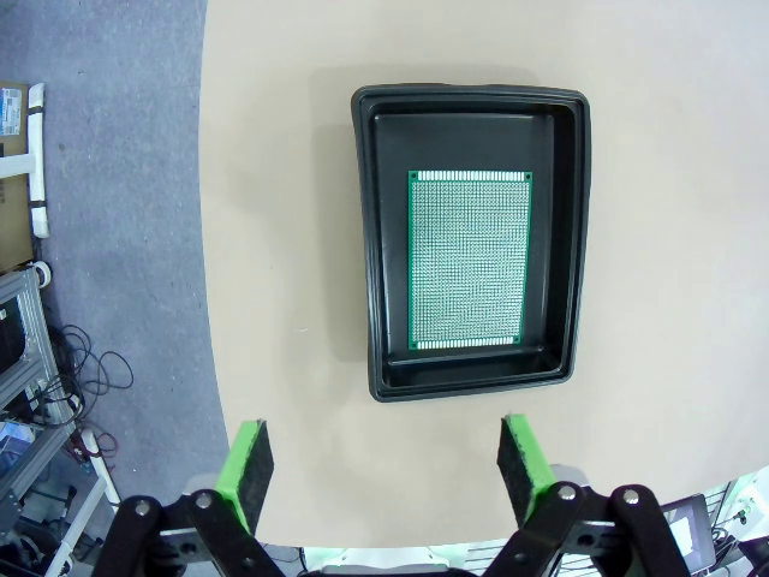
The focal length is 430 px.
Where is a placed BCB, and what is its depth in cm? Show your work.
Location: (469, 259)
Opposite edges: (409, 260), (528, 260)
Span in pixels = 528 − 409 = 119 px
True span ≈ 8.0 cm
Distance from the camera = focal length × true span ÷ span in pixels = 430 × 8.0 ÷ 119 = 28.9 cm
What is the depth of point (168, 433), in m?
1.34
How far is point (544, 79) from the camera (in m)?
0.24
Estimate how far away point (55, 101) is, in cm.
93.2
